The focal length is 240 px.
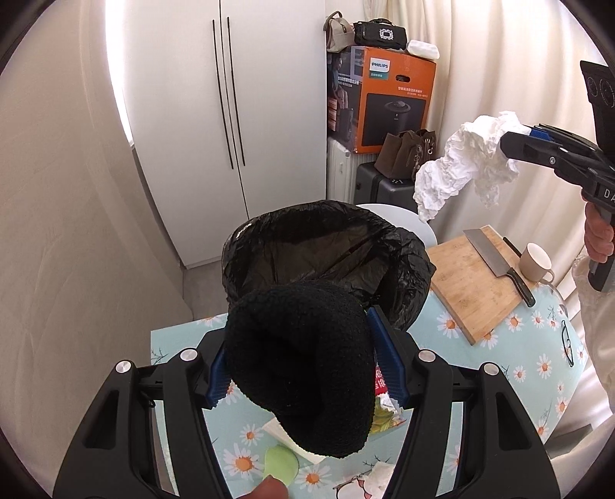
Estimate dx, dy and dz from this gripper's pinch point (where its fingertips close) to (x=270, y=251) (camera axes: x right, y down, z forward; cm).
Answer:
(-5.9, -3.1, 25.7)

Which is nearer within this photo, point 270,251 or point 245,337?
point 245,337

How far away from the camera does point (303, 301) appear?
0.08 meters

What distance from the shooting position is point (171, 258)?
125.0 cm

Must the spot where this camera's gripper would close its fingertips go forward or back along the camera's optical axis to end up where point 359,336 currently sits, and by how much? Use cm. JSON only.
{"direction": "back", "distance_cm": 5.0}

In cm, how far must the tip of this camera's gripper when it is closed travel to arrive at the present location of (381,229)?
23.6

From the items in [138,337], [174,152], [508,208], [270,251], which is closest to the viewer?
[270,251]

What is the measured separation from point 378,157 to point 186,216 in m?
1.06

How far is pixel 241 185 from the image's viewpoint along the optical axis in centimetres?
122.6

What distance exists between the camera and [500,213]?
0.77m

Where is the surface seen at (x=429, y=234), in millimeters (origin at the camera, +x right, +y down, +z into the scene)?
(319, -41, 556)

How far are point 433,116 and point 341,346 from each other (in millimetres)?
1320

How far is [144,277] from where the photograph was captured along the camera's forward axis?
779 millimetres

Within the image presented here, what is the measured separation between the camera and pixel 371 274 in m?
0.39

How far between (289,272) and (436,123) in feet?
3.68

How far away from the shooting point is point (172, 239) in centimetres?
127.3

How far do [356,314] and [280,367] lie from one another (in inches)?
1.47

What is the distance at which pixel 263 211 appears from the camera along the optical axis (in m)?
1.40

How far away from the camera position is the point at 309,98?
3.344 feet

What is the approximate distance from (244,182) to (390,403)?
1203mm

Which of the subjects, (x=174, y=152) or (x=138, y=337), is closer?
(x=138, y=337)

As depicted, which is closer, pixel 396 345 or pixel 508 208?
pixel 396 345

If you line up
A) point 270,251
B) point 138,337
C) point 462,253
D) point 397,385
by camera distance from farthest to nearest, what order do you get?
1. point 138,337
2. point 462,253
3. point 270,251
4. point 397,385

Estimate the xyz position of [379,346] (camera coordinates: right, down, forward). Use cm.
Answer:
(3.0, 4.0, 9.0)

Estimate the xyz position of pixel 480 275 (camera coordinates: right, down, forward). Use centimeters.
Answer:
(41.8, 6.0, 45.5)

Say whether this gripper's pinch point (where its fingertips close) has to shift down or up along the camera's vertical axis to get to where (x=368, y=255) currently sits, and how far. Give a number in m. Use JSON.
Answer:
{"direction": "up", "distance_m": 0.026}

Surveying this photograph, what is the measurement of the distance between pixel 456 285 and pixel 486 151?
1.354 ft
